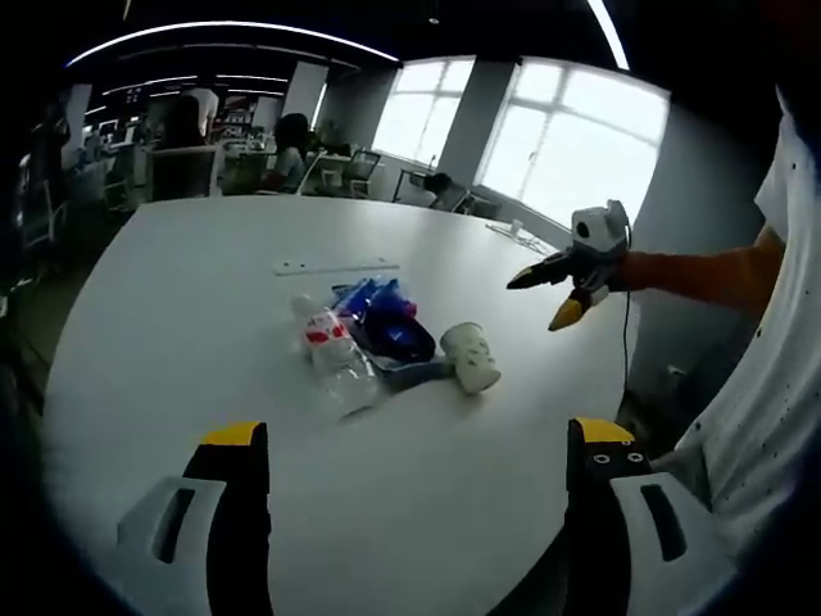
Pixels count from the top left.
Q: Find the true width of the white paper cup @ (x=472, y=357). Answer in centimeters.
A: 5.5 centimeters
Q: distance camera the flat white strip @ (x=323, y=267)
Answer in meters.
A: 0.522 meters
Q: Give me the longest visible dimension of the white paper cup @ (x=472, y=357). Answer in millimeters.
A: 97 millimeters
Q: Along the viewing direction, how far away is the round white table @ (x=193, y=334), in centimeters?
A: 26.9 centimeters
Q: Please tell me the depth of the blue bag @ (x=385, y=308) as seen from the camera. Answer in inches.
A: 16.0 inches
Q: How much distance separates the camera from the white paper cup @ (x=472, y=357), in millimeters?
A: 343 millimeters
